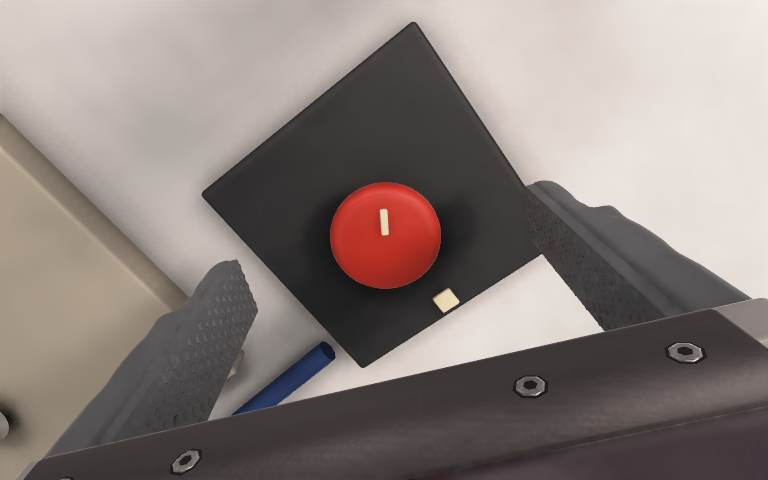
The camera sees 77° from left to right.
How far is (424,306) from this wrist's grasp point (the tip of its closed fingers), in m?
0.064

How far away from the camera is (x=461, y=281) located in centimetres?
23.5

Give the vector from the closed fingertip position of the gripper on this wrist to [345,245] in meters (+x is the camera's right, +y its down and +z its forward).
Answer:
(-0.016, -0.002, 0.011)

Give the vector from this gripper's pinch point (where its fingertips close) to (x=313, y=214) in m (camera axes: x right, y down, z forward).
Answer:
(-0.033, -0.016, 0.036)

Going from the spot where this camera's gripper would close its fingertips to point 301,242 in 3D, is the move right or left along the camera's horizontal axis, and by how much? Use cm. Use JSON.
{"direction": "left", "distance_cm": 3.9}

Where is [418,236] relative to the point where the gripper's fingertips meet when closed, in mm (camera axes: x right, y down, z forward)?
(14, -6, 10)

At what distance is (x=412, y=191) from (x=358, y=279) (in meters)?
0.044

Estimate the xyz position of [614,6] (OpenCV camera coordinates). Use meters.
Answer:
(0.097, -0.098, 0.204)

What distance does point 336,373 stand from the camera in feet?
0.887

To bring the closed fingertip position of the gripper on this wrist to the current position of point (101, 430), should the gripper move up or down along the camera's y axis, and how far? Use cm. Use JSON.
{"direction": "down", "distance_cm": 3.6}

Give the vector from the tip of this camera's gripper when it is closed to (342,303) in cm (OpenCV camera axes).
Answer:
(-2.1, 2.7, 5.3)

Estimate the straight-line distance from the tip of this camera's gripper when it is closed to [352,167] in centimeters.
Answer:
4.8

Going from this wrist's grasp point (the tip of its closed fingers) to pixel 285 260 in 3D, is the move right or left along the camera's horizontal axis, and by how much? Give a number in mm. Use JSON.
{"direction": "left", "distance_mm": 47}

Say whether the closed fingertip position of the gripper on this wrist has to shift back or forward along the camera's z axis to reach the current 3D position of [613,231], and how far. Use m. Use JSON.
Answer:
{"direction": "back", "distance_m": 0.062}

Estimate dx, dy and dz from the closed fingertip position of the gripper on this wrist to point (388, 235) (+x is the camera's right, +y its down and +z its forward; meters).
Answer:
(0.001, -0.006, 0.010)

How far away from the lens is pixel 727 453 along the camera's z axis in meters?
0.049

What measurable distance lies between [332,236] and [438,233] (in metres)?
0.043

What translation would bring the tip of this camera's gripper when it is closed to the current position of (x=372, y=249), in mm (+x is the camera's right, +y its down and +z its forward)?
(-5, 0, 12)

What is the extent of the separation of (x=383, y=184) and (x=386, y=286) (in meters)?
0.044

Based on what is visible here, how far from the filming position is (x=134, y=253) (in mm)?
236
